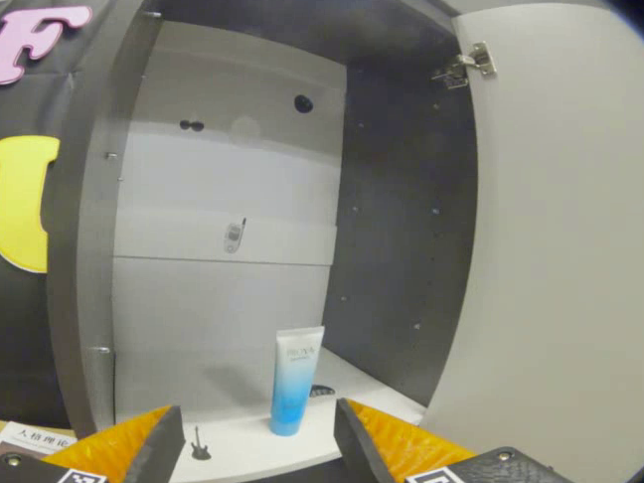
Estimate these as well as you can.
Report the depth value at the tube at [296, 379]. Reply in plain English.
Maybe 266 millimetres.

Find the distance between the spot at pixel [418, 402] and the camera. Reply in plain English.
360 millimetres from the camera.

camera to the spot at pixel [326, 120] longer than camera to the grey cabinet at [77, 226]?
Yes.

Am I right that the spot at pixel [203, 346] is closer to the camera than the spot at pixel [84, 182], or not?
No.

